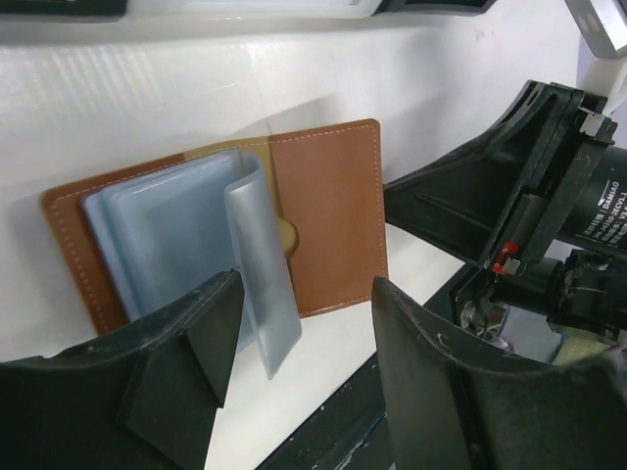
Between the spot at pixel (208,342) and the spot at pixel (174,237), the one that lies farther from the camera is the spot at pixel (174,237).
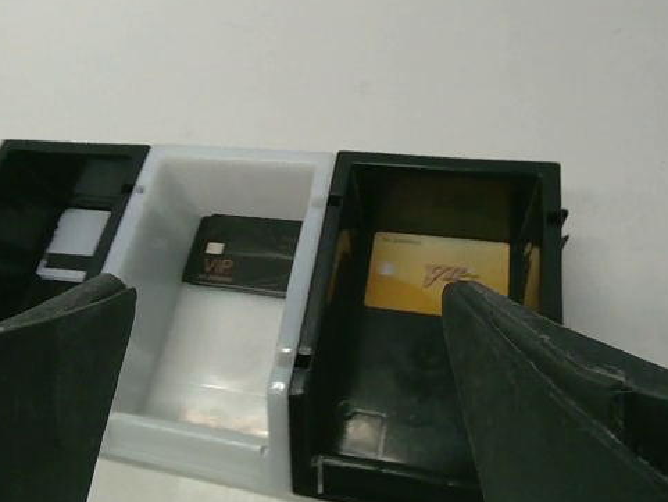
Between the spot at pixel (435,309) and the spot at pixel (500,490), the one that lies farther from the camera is the spot at pixel (435,309).
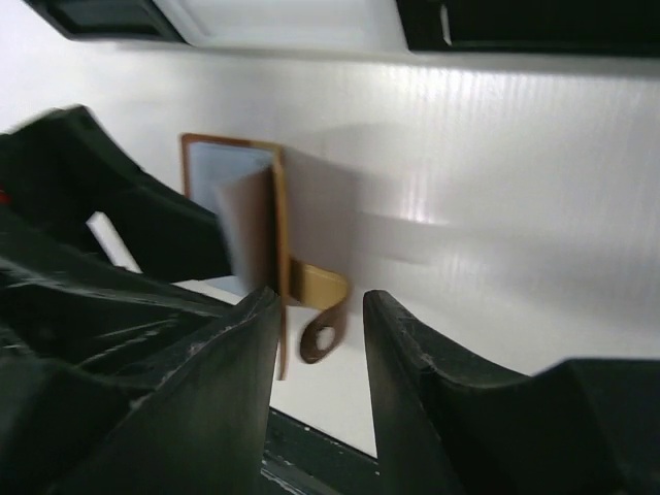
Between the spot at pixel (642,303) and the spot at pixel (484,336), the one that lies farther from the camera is the spot at pixel (484,336).
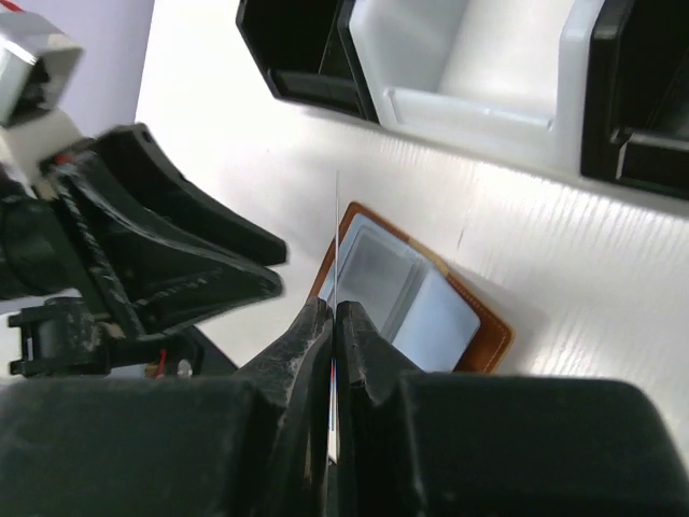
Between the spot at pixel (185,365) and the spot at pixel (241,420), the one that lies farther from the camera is the spot at pixel (185,365).
